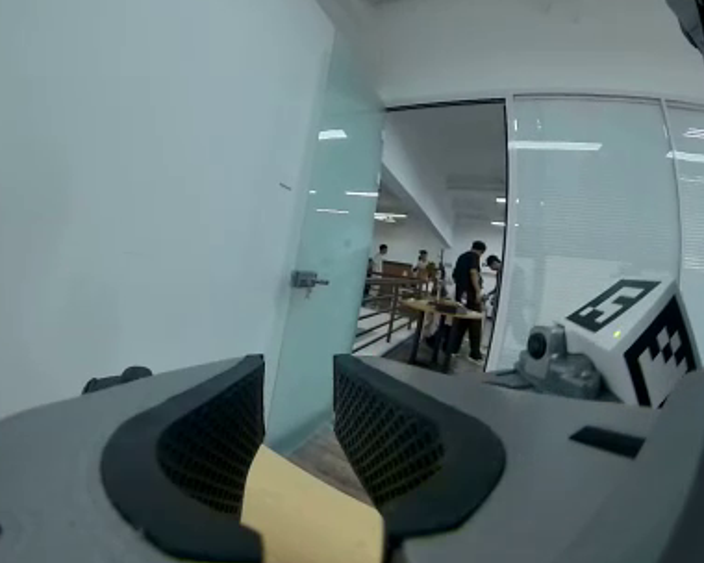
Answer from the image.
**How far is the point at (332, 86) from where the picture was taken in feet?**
4.0 feet

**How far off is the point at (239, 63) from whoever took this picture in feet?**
2.5 feet

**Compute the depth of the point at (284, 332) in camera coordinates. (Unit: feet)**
4.0 feet

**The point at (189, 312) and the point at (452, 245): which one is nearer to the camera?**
The point at (189, 312)

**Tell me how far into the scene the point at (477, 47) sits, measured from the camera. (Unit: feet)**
5.2 feet

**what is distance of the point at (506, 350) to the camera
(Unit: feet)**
5.3 feet

